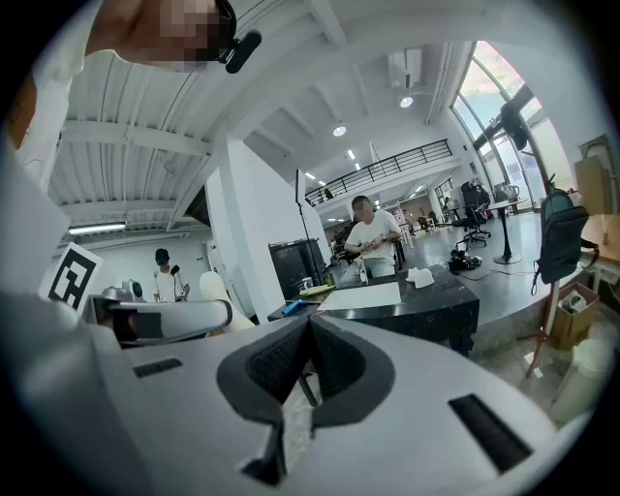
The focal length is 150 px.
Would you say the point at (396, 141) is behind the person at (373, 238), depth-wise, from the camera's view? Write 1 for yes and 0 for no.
1

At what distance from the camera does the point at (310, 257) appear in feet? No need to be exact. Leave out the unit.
8

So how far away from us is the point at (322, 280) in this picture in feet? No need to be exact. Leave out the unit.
9

